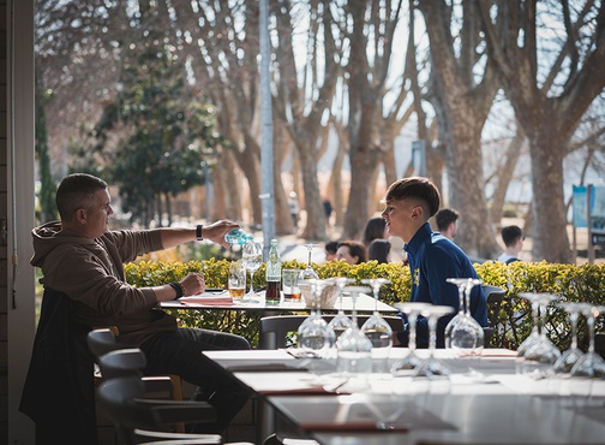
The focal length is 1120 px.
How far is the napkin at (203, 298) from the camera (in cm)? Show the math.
Endpoints: (180, 299), (232, 299)
Physical size ≈ 34.6 cm
Size in the image = 232 − 180 = 52 px
Distance from the camera = focal length × physical size ÷ size in the image = 1120 × 34.6 ÷ 52 = 745.2 cm
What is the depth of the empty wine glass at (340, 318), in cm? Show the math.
Endpoints: (343, 277), (337, 336)
Physical size ≈ 26.9 cm
Size in the image = √((343 − 337)² + (336 − 277)²) = 59 px
Distance from the camera = focal length × physical size ÷ size in the image = 1120 × 26.9 ÷ 59 = 510.6 cm
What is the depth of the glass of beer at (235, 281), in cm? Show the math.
Endpoints: (237, 260), (237, 301)
Physical size ≈ 28.1 cm
Size in the image = 301 − 260 = 41 px
Distance from the camera = focal length × physical size ÷ size in the image = 1120 × 28.1 ÷ 41 = 767.6 cm
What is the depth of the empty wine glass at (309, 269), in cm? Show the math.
Endpoints: (308, 243), (309, 279)
Physical size ≈ 24.4 cm
Size in the image = √((309 − 308)² + (279 − 243)²) = 36 px
Distance from the camera = focal length × physical size ÷ size in the image = 1120 × 24.4 ÷ 36 = 759.1 cm
